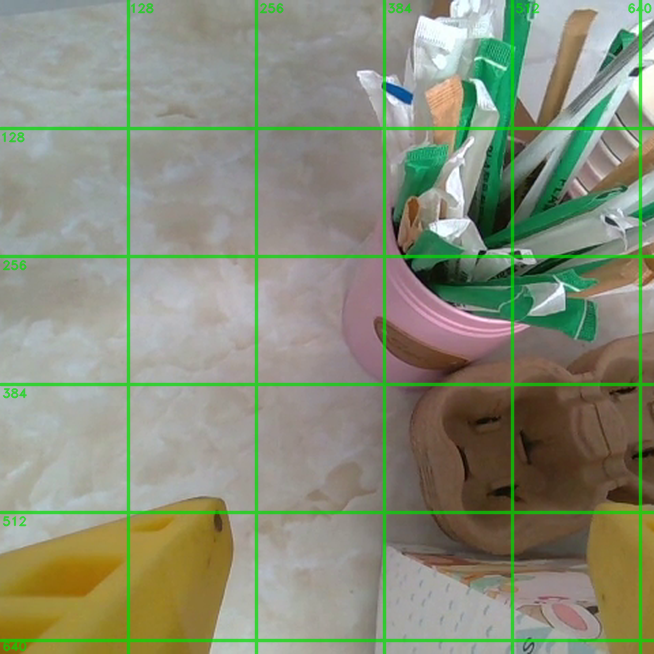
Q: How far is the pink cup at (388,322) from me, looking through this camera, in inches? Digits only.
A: 11.6
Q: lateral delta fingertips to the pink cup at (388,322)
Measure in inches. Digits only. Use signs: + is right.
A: -0.5
